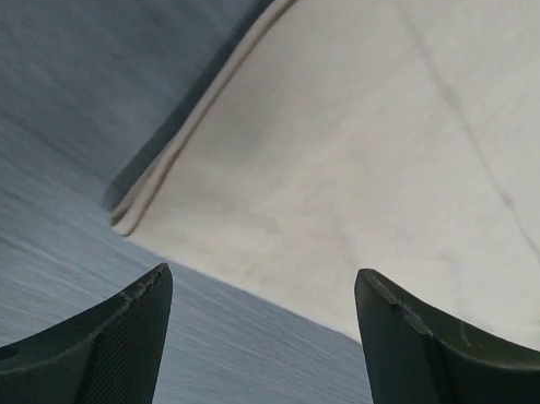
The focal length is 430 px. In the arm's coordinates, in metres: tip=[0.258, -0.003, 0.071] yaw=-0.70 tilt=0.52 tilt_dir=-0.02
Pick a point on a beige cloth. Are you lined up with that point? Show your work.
Beige cloth: pixel (412, 121)
Spot straight below the gripper: (217, 201)
Offset right in the picture ≈ 0.102 m
Offset up in the picture ≈ 0.025 m
Picture right, in the arm's axes = (cos(yaw), sin(yaw)) = (cos(-0.70), sin(-0.70)) = (0.765, -0.644)
Picture up, in the arm's axes = (-sin(yaw), cos(yaw)) = (0.644, 0.765)
Move = offset right × picture right + offset up × picture up = 0.102 × (0.765, -0.644) + 0.025 × (0.644, 0.765) = (0.094, -0.047) m
New position = tip + move = (0.258, -0.003) + (0.094, -0.047) = (0.352, -0.050) m
Distance to move = √(0.094² + (-0.047)²) = 0.105 m
Lined up (within 0.02 m)? 0.105 ≥ 0.02, so no
